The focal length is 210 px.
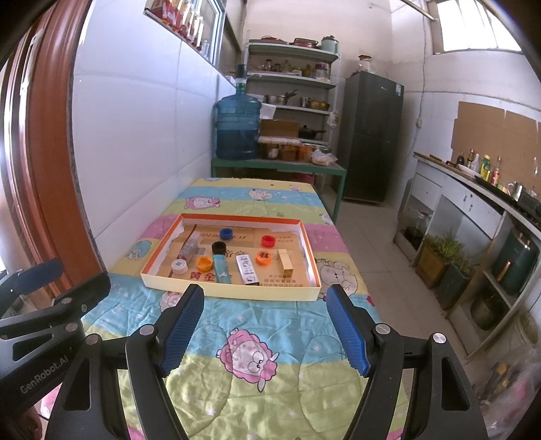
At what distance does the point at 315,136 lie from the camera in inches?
84.17

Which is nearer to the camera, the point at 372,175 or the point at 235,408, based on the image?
the point at 235,408

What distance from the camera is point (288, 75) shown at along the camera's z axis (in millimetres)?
1727

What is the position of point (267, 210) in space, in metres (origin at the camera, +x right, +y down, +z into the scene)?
(0.002, -0.063, 0.618)

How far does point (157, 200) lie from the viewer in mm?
543

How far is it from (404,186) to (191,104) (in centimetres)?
224.5

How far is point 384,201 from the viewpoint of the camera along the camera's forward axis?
2292 mm

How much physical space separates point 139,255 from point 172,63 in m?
0.574

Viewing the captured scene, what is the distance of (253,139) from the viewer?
1.164m

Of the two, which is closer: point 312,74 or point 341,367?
point 341,367

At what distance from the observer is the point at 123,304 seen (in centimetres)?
27.2

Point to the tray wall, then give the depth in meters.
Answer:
[233,293], 0.314 meters

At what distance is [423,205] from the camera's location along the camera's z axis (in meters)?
1.234

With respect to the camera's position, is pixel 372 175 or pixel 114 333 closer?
pixel 114 333

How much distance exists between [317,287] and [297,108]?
212.4 cm

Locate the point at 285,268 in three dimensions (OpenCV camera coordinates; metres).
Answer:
(0.033, 0.066, 0.367)

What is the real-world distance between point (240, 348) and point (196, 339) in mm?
62

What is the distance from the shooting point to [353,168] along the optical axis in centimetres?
201.2
